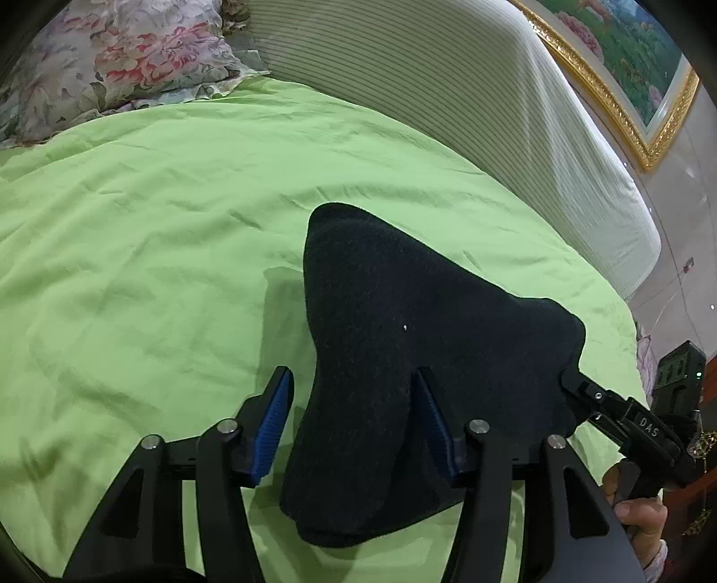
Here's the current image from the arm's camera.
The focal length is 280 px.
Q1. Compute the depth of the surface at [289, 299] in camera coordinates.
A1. about 0.173 m

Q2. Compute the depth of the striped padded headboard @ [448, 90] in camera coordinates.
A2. about 0.326 m

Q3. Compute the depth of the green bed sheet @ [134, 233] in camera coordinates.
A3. about 0.143 m

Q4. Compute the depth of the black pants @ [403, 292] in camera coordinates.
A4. about 0.132 m

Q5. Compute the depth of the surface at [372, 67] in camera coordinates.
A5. about 0.326 m

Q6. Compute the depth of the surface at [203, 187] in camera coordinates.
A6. about 0.192 m

